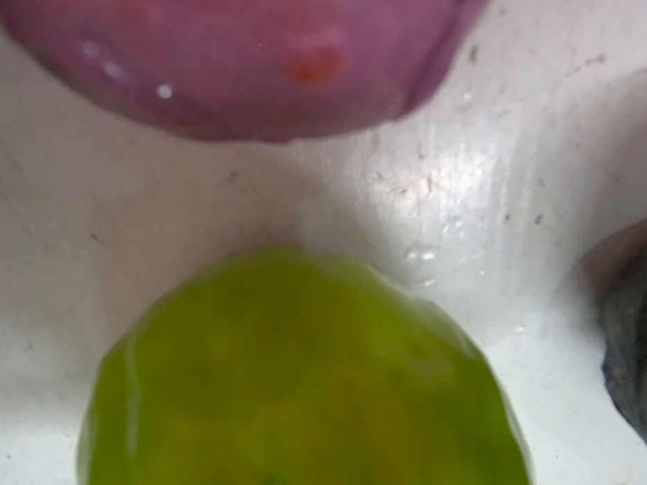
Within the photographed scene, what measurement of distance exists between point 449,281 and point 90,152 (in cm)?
7.6

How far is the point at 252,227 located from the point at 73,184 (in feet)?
0.106

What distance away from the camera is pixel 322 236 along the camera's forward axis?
0.093 meters

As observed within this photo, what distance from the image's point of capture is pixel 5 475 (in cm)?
10.8

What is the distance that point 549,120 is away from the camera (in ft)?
0.293

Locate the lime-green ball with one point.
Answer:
(295, 476)

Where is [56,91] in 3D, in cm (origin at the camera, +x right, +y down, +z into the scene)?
(-4.3, -2.2, 7.2)

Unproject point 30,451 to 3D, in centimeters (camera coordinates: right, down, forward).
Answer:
(-7.0, 4.7, 10.6)

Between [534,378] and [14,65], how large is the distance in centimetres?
13.1

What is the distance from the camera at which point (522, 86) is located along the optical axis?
0.278 feet

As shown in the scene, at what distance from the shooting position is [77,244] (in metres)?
0.084

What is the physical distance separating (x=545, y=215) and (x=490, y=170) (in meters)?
0.018

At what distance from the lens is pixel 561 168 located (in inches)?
3.73

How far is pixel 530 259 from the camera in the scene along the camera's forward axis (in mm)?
105

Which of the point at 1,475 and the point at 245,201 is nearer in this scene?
the point at 245,201

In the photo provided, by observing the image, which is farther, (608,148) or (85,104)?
(608,148)

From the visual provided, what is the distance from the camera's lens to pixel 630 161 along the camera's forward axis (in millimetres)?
97
